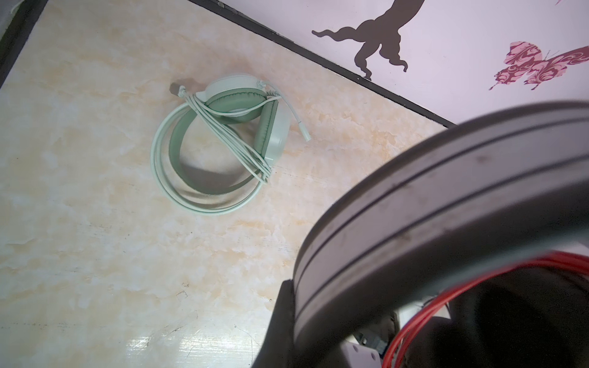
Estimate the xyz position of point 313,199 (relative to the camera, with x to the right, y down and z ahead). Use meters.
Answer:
(0.033, 0.047, 0.424)

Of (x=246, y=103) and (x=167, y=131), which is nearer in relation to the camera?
(x=246, y=103)

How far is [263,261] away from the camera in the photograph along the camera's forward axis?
1.216 feet

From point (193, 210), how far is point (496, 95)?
77.2 cm

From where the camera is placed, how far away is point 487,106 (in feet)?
1.924

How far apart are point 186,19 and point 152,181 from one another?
0.284 m

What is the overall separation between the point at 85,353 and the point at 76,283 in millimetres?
86

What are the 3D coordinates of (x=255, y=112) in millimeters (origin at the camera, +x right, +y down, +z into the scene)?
(-69, -94, 332)

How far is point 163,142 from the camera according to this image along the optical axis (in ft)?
1.112

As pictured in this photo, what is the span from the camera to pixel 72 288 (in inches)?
10.86

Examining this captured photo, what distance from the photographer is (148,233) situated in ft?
1.034

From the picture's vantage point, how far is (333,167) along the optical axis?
0.452 meters

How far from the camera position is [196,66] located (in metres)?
0.376

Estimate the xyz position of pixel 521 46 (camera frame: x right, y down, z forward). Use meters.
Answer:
(0.459, -0.246, 0.421)

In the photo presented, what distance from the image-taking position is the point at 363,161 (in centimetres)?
48.5

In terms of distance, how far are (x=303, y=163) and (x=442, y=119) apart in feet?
1.655

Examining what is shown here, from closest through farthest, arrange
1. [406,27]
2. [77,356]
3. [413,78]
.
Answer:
[77,356] → [406,27] → [413,78]

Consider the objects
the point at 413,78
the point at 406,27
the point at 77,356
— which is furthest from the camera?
the point at 413,78

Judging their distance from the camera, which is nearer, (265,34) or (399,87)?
(265,34)

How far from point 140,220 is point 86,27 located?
296mm

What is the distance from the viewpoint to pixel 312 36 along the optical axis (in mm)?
465

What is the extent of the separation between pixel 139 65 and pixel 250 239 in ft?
1.089

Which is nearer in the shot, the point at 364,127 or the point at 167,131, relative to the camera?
the point at 167,131
